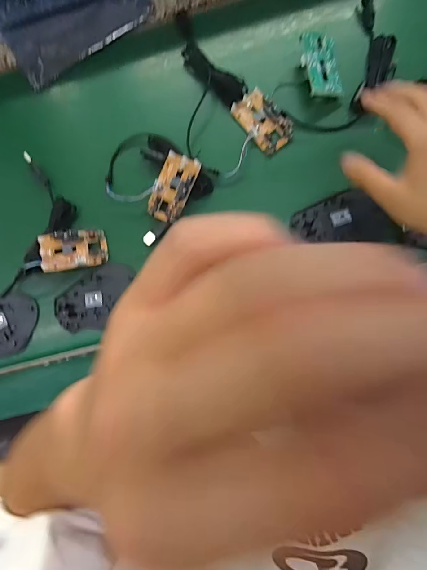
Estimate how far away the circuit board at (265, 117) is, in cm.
43.4
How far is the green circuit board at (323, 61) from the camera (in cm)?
42.6
